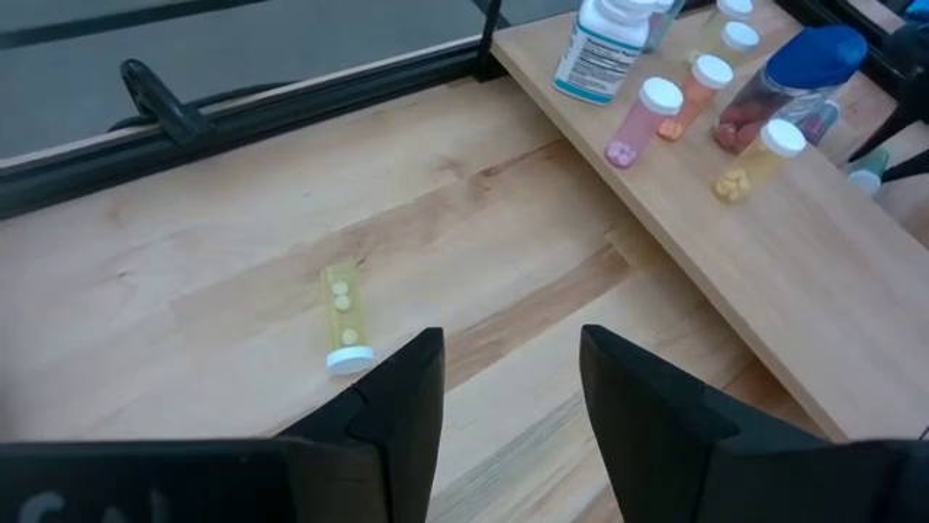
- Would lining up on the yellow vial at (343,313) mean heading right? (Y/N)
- N
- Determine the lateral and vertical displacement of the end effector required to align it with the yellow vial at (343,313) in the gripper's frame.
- You'd move 0.089 m to the left and 0.072 m down.
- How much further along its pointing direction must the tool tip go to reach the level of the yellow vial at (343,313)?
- I'd say 0.167 m.
